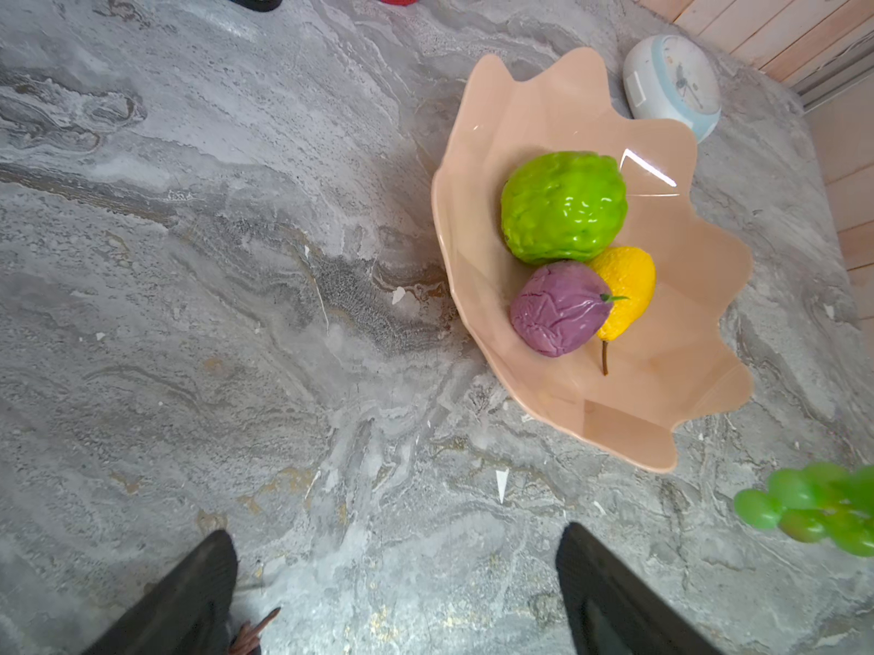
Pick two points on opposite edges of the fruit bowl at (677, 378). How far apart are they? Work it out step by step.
True span ≈ 24.0 cm
Edges: (494, 55), (675, 427)
Apparent span = √((675 - 494)² + (427 - 55)²) = 414 px
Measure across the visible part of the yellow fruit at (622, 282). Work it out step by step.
True span ≈ 5.1 cm
Edges: (618, 247), (629, 326)
Apparent span = √((629 - 618)² + (326 - 247)²) = 80 px
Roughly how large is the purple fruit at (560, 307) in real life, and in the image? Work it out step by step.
True span ≈ 4.9 cm
Edges: (531, 278), (590, 337)
Apparent span = √((590 - 531)² + (337 - 278)²) = 83 px
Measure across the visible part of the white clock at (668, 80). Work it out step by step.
True span ≈ 10.4 cm
Edges: (623, 64), (720, 100)
Apparent span = √((720 - 623)² + (100 - 64)²) = 103 px
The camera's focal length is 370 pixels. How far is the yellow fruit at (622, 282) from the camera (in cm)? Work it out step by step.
Distance = focal length · true span / apparent span = 370 · 5.1 / 80 = 23.6 cm
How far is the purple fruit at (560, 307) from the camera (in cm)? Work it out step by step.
Distance = focal length · true span / apparent span = 370 · 4.9 / 83 = 21.8 cm
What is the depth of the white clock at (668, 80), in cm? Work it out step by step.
Distance = focal length · true span / apparent span = 370 · 10.4 / 103 = 37.4 cm
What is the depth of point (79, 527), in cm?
16.2
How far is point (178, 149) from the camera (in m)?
0.21
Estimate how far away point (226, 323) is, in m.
0.20
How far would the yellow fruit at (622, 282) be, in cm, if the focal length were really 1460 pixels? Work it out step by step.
Distance = focal length · true span / apparent span = 1460 · 5.1 / 80 = 93.1 cm
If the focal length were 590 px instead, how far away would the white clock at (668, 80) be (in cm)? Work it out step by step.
Distance = focal length · true span / apparent span = 590 · 10.4 / 103 = 59.6 cm
